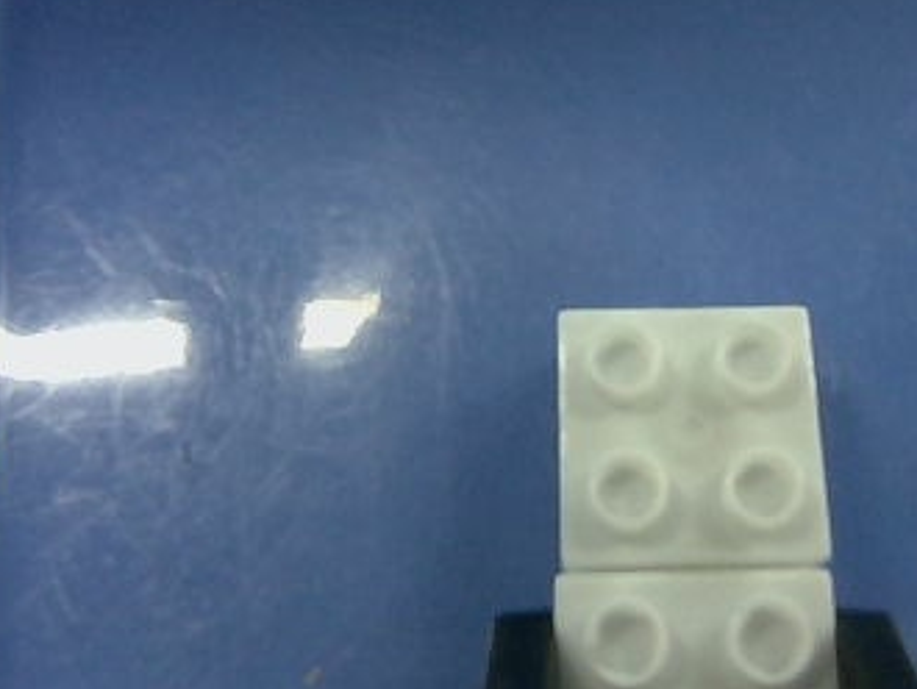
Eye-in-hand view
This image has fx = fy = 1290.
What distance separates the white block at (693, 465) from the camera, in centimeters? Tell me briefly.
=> About 15.5 cm.
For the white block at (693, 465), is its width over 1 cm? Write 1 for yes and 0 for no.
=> 1
